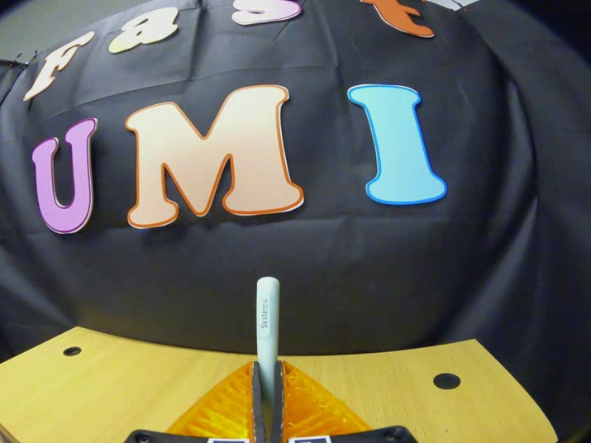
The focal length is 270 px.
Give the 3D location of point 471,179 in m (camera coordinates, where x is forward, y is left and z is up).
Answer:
(0.467, -0.375, 0.112)

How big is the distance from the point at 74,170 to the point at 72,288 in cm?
32.8

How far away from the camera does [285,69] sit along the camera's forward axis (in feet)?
1.59

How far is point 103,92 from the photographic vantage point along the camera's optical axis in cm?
44.2

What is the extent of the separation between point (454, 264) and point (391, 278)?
0.15 m

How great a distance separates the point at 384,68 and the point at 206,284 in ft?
2.19

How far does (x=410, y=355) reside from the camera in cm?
45.0

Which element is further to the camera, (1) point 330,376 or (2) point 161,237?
(2) point 161,237

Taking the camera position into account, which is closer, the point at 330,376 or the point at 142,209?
the point at 330,376

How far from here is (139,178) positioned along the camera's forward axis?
466mm

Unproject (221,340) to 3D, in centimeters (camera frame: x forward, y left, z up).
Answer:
(49.8, 15.5, -28.8)

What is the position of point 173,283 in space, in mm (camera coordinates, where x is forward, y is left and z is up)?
(488, 250, -141)

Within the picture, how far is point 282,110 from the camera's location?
48.1cm

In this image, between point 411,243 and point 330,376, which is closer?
point 330,376

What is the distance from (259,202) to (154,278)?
11.26 inches

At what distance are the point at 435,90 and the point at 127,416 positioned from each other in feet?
3.09

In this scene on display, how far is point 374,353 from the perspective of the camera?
0.48 m

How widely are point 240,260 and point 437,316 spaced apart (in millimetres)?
446

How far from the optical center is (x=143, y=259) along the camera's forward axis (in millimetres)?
486

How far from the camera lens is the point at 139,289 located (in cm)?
48.9

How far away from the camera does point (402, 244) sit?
0.48 m
